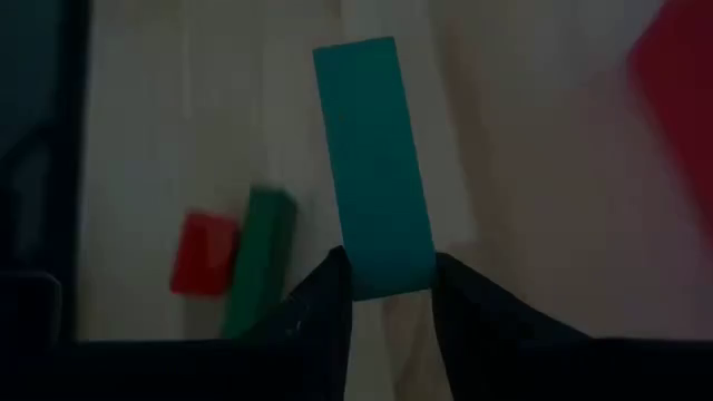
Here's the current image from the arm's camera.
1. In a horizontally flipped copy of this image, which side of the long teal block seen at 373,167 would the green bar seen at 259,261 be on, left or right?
right
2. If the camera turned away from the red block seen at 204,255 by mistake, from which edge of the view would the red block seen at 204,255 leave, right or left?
left
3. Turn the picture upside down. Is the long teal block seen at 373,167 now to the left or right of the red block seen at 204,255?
left
